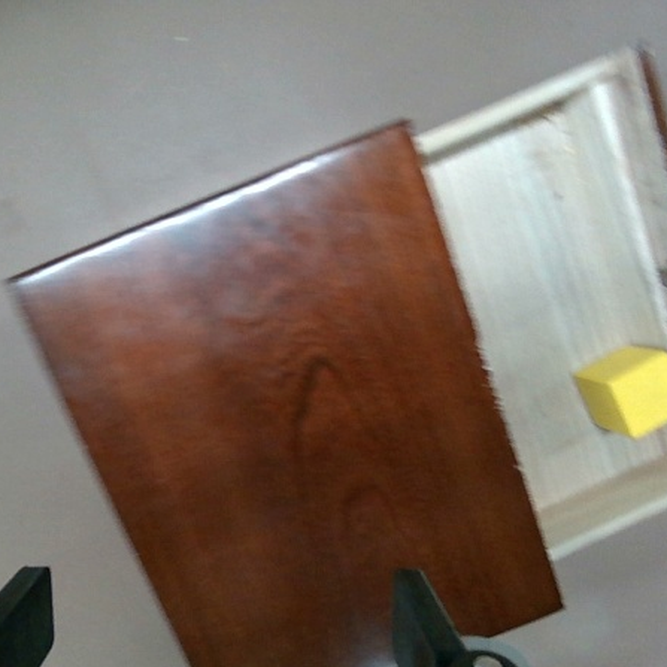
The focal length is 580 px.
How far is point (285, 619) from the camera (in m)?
0.39
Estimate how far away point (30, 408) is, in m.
0.57
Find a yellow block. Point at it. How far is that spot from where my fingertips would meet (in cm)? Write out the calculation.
Where the fingertips would meet: at (223, 583), depth ~ 16.4 cm
Yellow block: at (631, 391), depth ~ 41.7 cm
Forward = object depth - fingertip depth = 41.7 - 16.4 = 25.3 cm
Right of the fingertips ~ 28.1 cm
Down from the fingertips ~ -4.3 cm
Distance = sqrt(forward**2 + right**2 + down**2) = sqrt(25.3**2 + 28.1**2 + (-4.3)**2) = 38.1 cm
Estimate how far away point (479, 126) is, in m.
0.38
